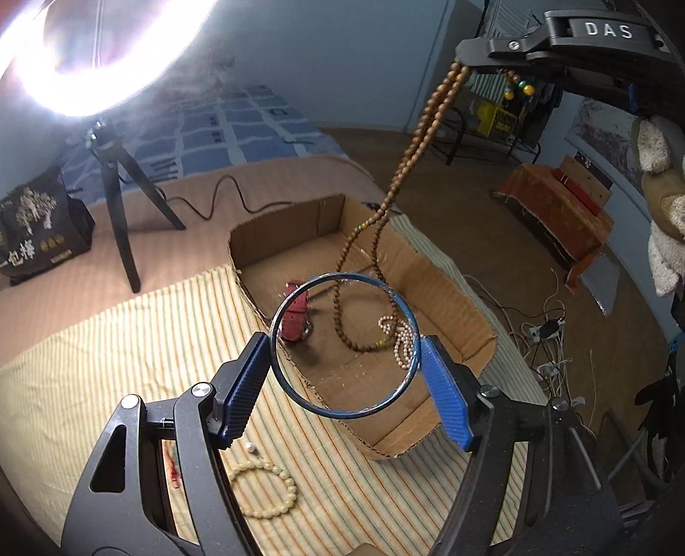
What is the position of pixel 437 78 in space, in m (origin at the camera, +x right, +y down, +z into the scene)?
(0.725, -1.474, 1.537)

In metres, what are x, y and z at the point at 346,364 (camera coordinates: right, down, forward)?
(0.004, 0.092, 0.244)

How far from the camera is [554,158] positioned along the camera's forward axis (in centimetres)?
202.6

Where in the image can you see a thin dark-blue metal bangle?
(408,317)

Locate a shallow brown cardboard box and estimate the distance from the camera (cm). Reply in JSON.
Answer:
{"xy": [453, 300], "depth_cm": 26.5}

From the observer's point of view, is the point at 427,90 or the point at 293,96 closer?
the point at 293,96

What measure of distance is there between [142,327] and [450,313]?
1.114 ft

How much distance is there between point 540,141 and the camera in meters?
2.090

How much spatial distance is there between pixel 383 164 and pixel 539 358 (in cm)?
118.8

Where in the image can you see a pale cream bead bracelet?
(267, 492)

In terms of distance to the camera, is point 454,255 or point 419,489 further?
point 454,255

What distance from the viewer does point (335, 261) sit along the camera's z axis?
33.0 centimetres

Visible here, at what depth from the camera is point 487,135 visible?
158.9cm

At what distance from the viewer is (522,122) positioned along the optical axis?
63.06 inches

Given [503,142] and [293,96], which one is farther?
[503,142]

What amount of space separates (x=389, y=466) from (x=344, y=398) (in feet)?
0.261

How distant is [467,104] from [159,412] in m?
2.351

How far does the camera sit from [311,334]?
0.856 ft

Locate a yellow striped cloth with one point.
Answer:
[107, 364]

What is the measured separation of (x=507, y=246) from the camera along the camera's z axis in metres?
1.071

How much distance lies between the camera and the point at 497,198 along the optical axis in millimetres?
1395
